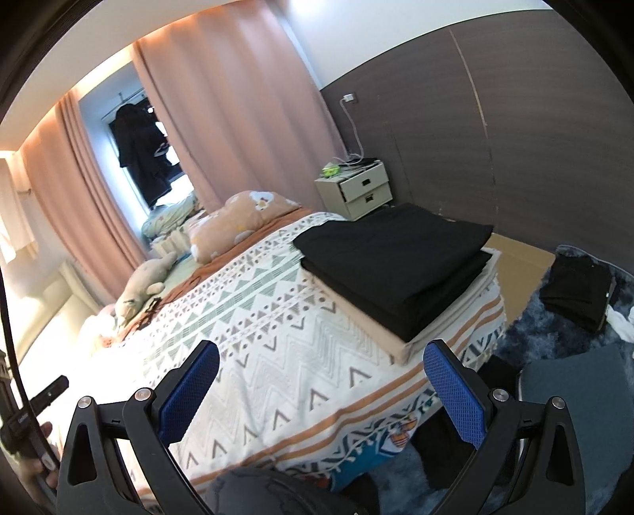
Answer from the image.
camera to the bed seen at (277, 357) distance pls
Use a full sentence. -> The estimated depth of the bed seen at (277, 357) from the camera is 53.8 cm.
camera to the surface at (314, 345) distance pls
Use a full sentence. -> The estimated depth of the surface at (314, 345) from the camera is 50.5 cm.
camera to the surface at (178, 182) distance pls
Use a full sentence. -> The estimated depth of the surface at (178, 182) from the camera is 212.4 cm.
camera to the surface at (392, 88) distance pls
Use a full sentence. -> The estimated depth of the surface at (392, 88) from the camera is 120.9 cm.
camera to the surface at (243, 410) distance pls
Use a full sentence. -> The estimated depth of the surface at (243, 410) from the camera is 43.6 cm.
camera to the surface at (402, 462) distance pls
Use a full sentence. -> The estimated depth of the surface at (402, 462) from the camera is 54.4 cm.
